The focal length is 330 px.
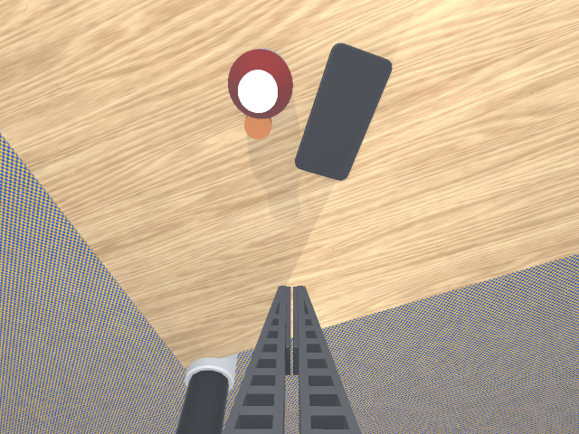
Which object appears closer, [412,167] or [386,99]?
[386,99]

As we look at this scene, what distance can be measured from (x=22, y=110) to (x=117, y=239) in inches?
7.64

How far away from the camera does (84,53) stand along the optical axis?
0.369 m

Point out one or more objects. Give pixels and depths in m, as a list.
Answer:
- cylinder (258,127): 0.389 m
- bottle (261,83): 0.246 m
- phone (342,111): 0.400 m

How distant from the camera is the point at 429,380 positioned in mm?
1624

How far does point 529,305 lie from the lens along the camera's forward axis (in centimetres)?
141.6

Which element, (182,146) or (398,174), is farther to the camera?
(398,174)

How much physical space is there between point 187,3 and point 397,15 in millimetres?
228

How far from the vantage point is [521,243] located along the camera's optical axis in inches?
20.06

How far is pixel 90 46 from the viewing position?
1.201ft

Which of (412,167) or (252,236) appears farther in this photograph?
(252,236)

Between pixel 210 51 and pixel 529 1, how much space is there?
35.7cm

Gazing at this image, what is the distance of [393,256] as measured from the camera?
512mm

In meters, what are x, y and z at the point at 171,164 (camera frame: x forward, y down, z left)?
(0.431, -0.069, 0.155)

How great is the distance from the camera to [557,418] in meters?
1.814

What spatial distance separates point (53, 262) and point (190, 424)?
1.043 m

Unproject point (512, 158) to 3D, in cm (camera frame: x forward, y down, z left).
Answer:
(44.5, -7.9, -30.1)

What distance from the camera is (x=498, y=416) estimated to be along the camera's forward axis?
1.786m
